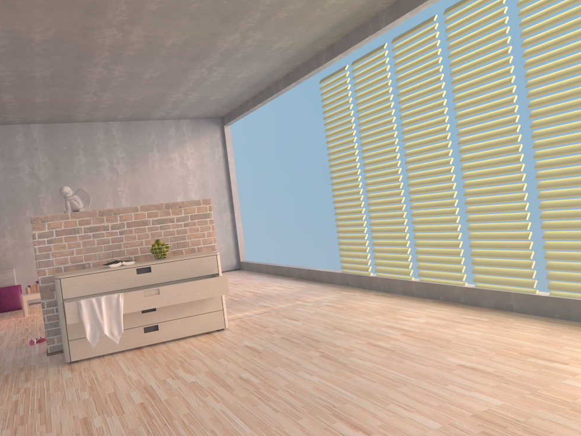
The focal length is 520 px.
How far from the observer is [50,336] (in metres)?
3.95

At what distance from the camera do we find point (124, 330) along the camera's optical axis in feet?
12.3

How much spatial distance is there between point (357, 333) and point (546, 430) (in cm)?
171

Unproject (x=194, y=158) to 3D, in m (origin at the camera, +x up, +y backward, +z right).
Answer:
(0.94, -8.23, -1.51)

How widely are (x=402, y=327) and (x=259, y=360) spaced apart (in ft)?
3.36

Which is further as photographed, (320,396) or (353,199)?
(353,199)

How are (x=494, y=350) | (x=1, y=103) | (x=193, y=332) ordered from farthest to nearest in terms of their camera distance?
(x=1, y=103)
(x=193, y=332)
(x=494, y=350)

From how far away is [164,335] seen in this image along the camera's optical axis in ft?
12.7

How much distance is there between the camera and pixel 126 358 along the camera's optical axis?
359 cm

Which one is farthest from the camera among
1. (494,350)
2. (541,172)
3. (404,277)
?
(404,277)

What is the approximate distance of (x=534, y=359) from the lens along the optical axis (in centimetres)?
257

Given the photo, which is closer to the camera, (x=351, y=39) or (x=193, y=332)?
(x=193, y=332)

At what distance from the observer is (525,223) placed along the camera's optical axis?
345 cm

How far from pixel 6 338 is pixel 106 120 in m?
3.70

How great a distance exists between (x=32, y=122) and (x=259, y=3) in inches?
178

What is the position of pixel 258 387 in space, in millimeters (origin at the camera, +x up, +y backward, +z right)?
(-864, -2655, -163)

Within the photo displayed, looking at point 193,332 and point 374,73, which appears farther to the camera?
point 374,73

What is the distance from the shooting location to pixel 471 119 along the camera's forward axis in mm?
3762

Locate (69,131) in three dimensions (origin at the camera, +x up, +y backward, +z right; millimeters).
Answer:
(1231, -7456, -3153)

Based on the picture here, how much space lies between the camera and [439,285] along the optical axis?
4207mm

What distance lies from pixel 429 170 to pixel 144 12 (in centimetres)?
252

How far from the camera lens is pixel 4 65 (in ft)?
15.4

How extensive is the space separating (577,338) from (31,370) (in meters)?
3.42
